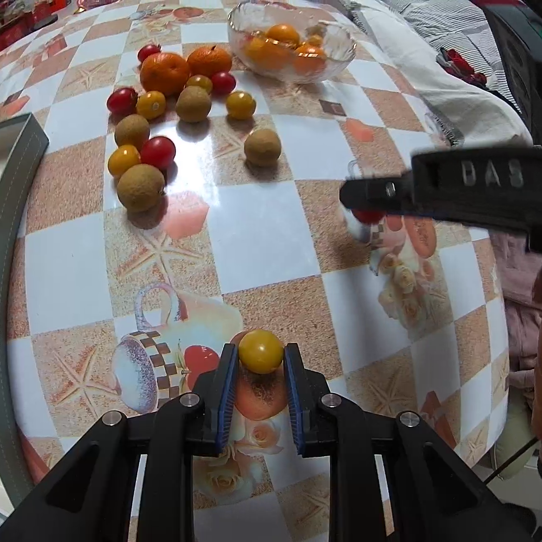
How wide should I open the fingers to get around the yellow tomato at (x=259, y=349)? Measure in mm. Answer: About 22 mm.
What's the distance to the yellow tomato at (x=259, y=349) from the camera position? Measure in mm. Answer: About 114 mm.
